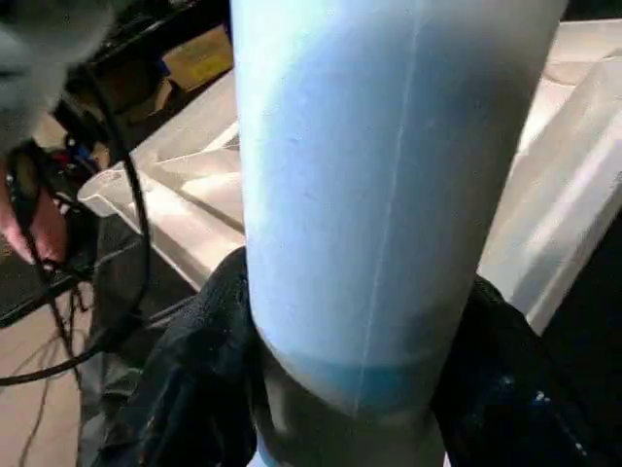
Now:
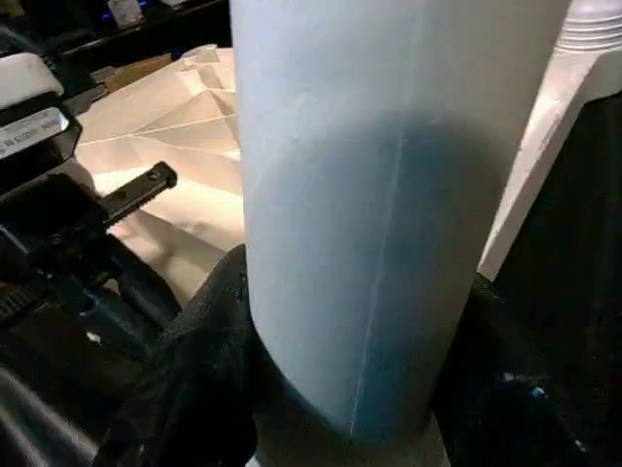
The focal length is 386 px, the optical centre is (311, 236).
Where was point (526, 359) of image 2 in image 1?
on the gripper
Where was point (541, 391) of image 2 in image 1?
on the gripper
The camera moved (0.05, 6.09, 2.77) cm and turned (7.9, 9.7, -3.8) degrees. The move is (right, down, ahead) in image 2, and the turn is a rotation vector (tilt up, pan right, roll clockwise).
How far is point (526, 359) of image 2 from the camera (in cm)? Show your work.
Same point in image 1: it moves with the camera, so can't triangulate
Depth ≈ 6.0 cm
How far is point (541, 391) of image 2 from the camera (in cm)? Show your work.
Same point in image 1: it moves with the camera, so can't triangulate
Depth ≈ 5.7 cm
